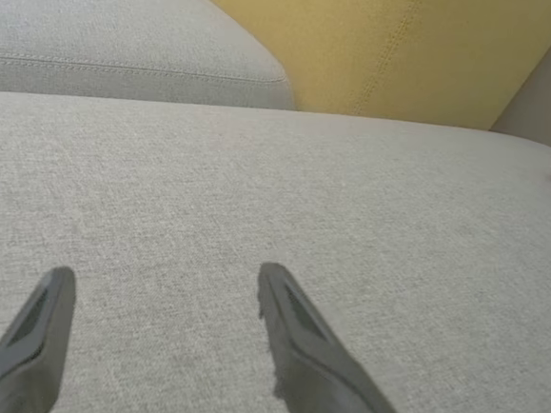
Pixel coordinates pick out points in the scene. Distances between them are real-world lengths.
Measured point to point, the spot at (60, 48) and the spot at (219, 181) are 30.6 centimeters apart.
Measured point to point, the spot at (498, 51) and the spot at (260, 249) are 59.5 centimeters apart.
Measured point to point, the spot at (342, 80) and the spot at (503, 85) are 24.8 centimeters apart.
